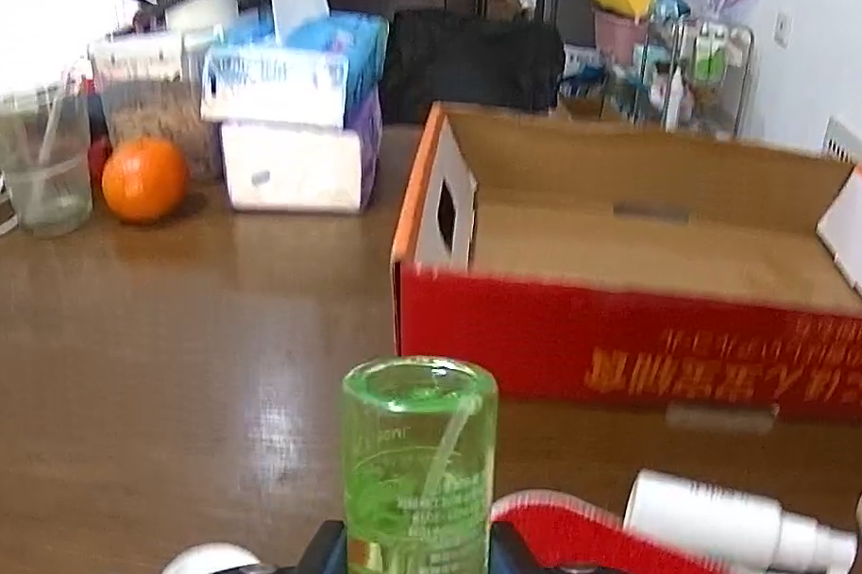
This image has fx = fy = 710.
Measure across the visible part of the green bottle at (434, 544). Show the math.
True size ≈ 2.6 cm
Opposite edges: (349, 544), (486, 544)
Size in pixels = 486 - 349 = 137 px
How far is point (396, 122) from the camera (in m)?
1.662
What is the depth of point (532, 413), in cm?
32.7
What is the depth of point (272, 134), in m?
0.453
